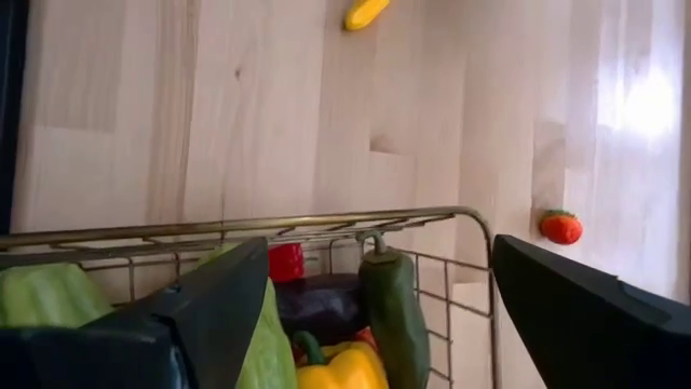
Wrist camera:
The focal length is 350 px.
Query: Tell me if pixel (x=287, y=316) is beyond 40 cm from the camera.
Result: no
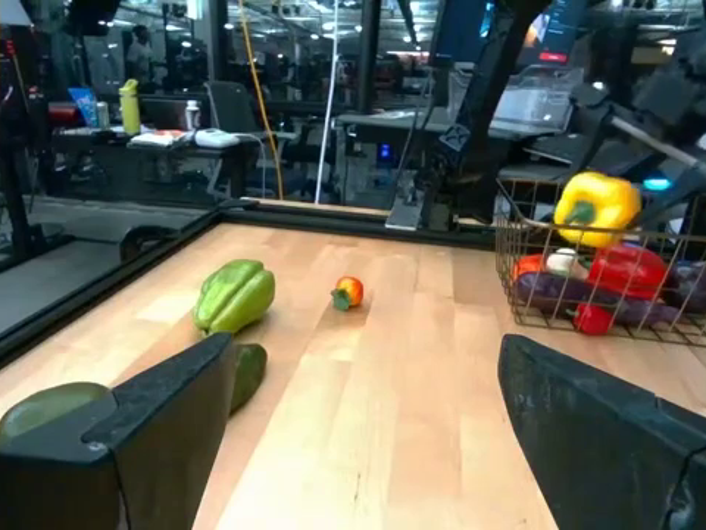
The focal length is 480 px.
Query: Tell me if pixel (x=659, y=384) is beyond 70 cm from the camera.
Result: no
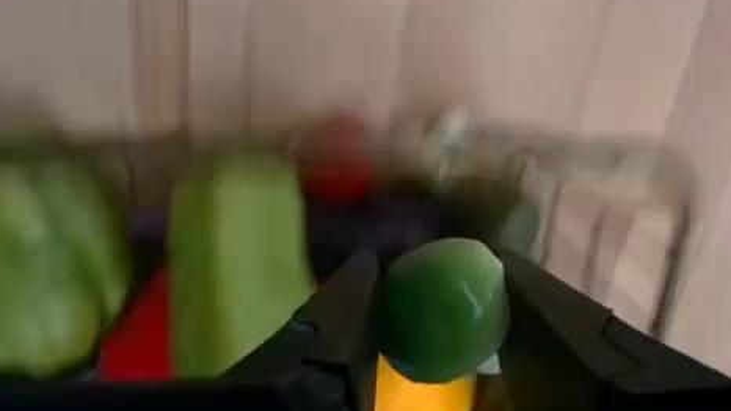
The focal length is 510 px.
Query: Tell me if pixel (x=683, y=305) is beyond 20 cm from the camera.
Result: yes
